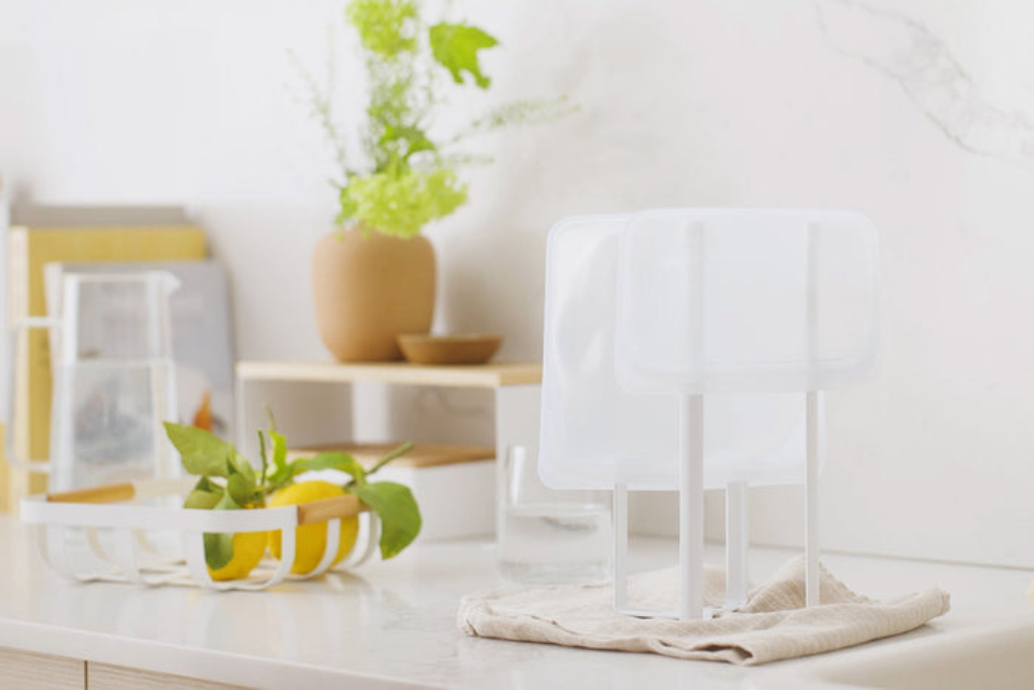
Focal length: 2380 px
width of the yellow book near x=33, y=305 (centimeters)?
18 centimeters.

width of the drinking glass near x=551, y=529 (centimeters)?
9 centimeters.

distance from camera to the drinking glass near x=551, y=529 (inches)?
64 inches.

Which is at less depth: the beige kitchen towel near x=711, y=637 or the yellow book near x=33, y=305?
The beige kitchen towel.

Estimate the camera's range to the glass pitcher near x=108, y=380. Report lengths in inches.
75 inches.

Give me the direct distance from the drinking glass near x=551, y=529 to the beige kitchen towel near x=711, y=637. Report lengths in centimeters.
27 centimeters.

